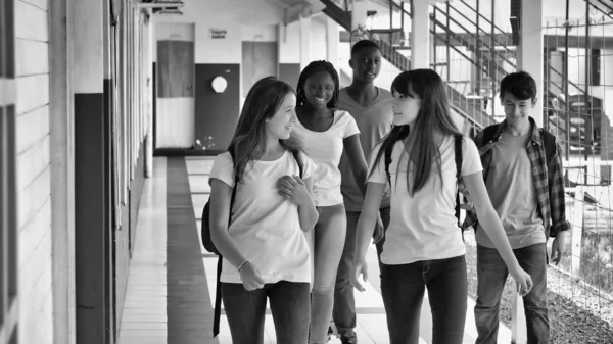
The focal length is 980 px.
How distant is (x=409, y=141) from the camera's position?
12.8 ft

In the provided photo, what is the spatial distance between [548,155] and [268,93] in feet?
6.37

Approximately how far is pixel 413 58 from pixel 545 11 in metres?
10.5

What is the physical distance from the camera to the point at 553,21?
1842 cm

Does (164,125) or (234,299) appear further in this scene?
(164,125)

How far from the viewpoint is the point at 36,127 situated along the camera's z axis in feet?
10.0

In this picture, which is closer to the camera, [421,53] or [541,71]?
[541,71]

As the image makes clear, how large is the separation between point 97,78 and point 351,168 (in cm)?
155

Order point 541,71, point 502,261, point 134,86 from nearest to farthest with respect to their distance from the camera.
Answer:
point 502,261
point 541,71
point 134,86

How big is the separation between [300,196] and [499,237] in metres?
0.89

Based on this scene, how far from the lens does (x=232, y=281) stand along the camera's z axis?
11.5 feet

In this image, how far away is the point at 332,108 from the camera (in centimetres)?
520

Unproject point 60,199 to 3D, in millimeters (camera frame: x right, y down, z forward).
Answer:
(-933, 105, 3709)

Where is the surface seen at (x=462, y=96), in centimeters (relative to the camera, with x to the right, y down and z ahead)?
(211, -103, 1324)

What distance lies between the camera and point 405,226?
380cm

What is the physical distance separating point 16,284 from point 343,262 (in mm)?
4178

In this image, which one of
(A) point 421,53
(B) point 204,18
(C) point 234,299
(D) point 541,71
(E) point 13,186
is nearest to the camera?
(E) point 13,186

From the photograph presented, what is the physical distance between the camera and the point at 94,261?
444 cm

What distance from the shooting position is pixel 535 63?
616 centimetres

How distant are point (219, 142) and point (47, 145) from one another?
1864cm

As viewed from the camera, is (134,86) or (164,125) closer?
(134,86)

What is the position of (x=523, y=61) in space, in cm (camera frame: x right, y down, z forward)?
(137, -70, 618)

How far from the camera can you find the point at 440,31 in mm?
20109
